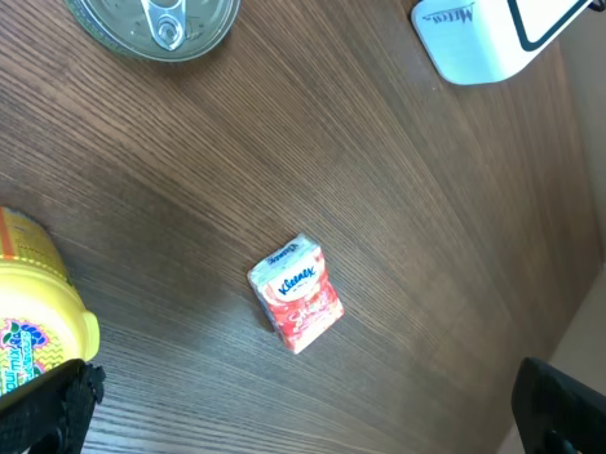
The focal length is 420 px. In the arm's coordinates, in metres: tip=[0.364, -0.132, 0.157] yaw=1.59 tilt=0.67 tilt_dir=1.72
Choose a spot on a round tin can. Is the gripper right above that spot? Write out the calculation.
Round tin can: pixel (153, 30)
Where the gripper would land: (101, 201)
Offset right in the picture ≈ 0.026 m
Offset up in the picture ≈ 0.082 m
Picture right, in the arm's axes = (cos(yaw), sin(yaw)) = (cos(1.59), sin(1.59)) = (-0.019, 1.000)
Picture up, in the arm's axes = (-sin(yaw), cos(yaw)) = (-1.000, -0.019)
Move = offset right × picture right + offset up × picture up = 0.026 × (-0.019, 1.000) + 0.082 × (-1.000, -0.019) = (-0.082, 0.024) m
Target = tip + move = (0.364, -0.132) + (-0.082, 0.024) = (0.282, -0.108) m
Distance to move = √((-0.082)² + 0.024²) = 0.085 m
Lined up (within 0.02 m)? 0.085 ≥ 0.02, so no
